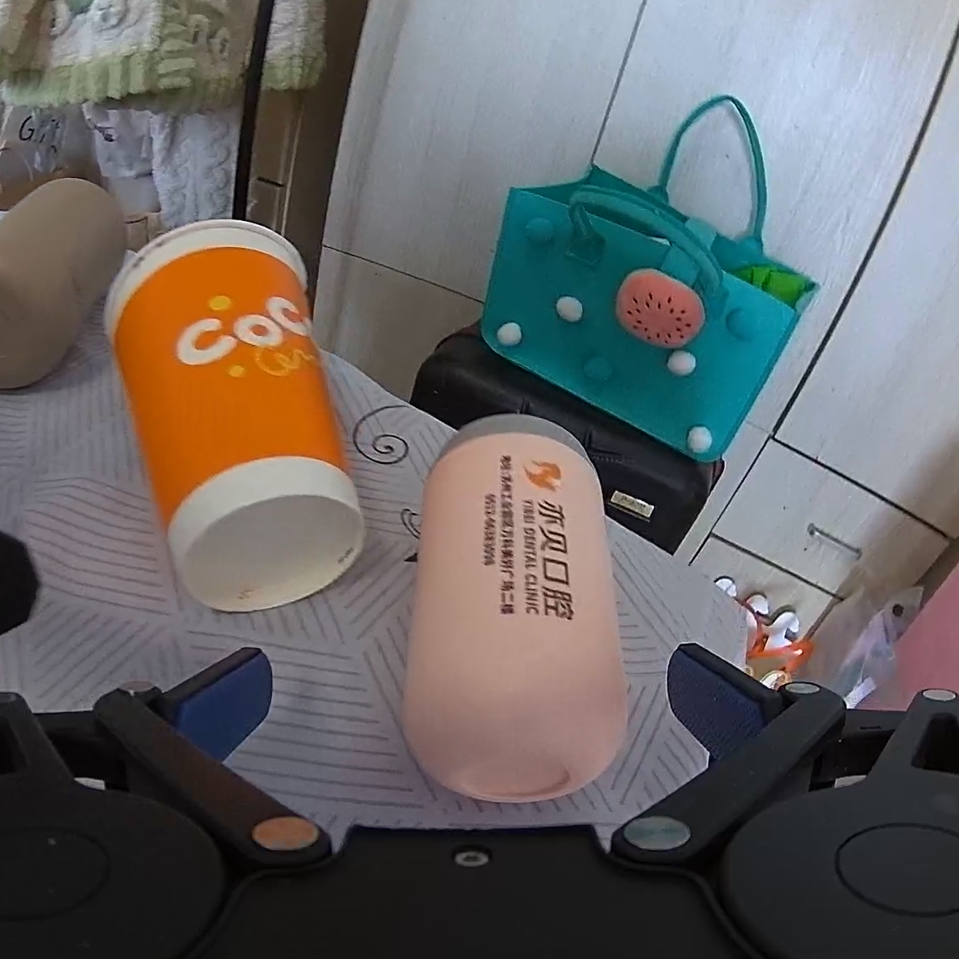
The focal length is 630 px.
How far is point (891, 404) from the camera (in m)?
0.672
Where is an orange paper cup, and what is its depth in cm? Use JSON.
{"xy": [239, 421], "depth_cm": 17.1}
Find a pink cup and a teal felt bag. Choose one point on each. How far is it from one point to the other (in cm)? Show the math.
Pink cup: at (517, 598), depth ≈ 15.4 cm
Teal felt bag: at (648, 320), depth ≈ 52.4 cm
Difference across the image ≈ 24.1 cm
Depth difference = 52.4 − 15.4 = 37.0 cm
Total distance = √(difference across the image² + depth difference²) = √(24.1² + 37.0²) = 44.2 cm
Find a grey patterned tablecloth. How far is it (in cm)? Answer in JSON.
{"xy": [66, 463], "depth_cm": 21.7}
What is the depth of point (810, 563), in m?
0.854
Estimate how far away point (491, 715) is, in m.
0.141
